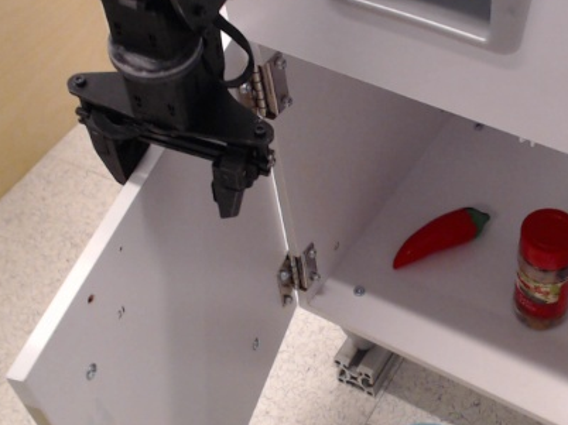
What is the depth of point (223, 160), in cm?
41.1
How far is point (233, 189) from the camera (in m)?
0.422
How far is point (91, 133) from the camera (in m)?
0.419
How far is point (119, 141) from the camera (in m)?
0.429
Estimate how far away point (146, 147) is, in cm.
46.5
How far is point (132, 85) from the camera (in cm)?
38.2
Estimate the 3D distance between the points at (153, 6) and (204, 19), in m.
0.026
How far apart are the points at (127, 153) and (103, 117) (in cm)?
3.0
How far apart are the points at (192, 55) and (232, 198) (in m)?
0.089
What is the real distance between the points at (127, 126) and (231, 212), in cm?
6.7
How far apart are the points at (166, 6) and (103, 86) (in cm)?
9.2
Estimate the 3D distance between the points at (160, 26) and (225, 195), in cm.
11.2
